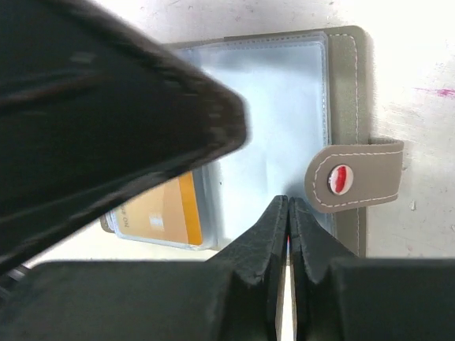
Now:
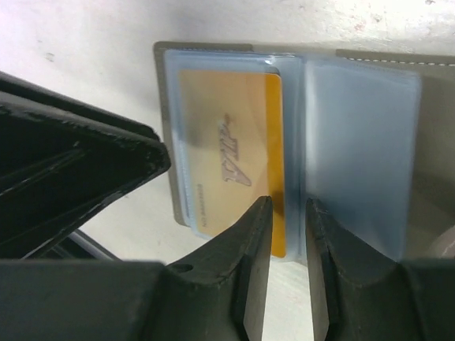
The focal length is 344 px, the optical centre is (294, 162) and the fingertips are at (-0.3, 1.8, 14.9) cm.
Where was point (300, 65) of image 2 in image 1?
[198, 56]
